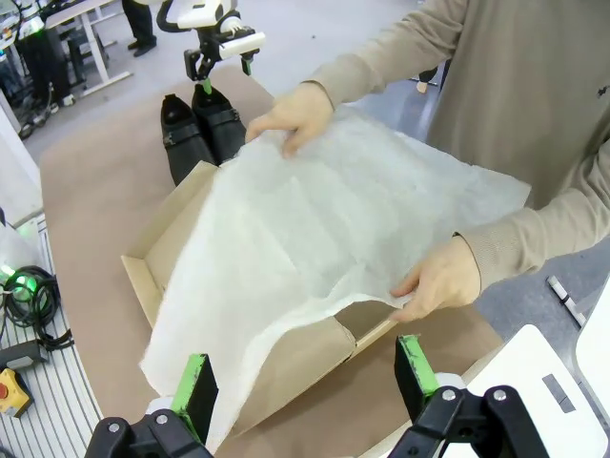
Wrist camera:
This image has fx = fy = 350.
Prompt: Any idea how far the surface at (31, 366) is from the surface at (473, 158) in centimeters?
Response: It comes to 98.2 cm.

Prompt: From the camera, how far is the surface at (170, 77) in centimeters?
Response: The camera is 202.2 cm from the surface at (170, 77).

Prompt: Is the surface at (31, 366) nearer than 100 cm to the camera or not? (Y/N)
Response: Y

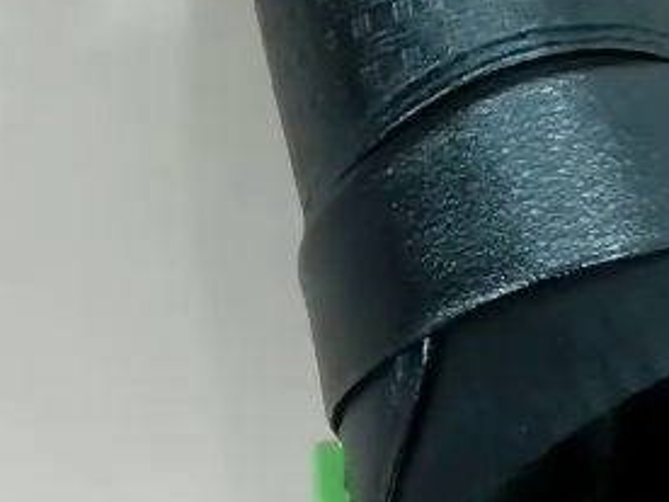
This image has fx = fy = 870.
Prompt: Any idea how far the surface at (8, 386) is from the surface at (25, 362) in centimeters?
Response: It comes to 1.0 cm.

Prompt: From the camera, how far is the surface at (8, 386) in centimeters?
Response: The camera is 23.1 cm from the surface at (8, 386).

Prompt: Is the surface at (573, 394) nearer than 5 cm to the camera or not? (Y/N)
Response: N

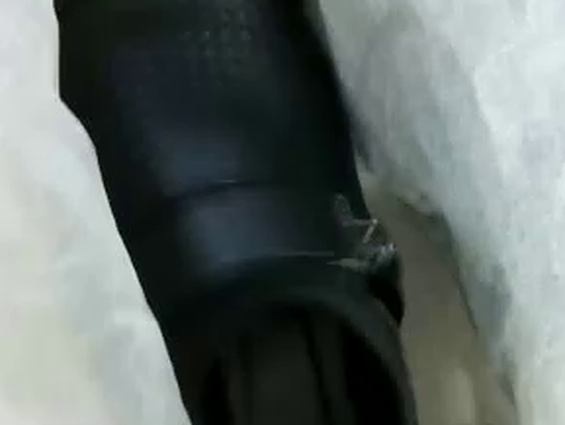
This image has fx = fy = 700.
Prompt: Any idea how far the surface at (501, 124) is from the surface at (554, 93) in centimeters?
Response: It comes to 1.8 cm.

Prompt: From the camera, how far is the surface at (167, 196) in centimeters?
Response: The camera is 17.4 cm from the surface at (167, 196).

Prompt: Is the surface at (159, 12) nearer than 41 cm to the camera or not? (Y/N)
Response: Y

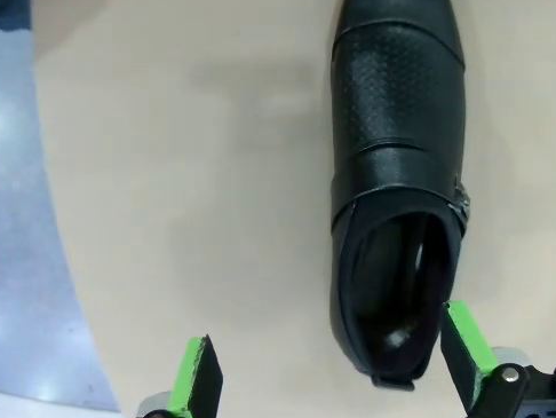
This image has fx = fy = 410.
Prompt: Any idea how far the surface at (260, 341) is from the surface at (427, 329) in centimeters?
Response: It comes to 14.5 cm.

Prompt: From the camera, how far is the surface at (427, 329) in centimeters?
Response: The camera is 23.2 cm from the surface at (427, 329).

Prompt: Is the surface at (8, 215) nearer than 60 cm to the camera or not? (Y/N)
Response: N

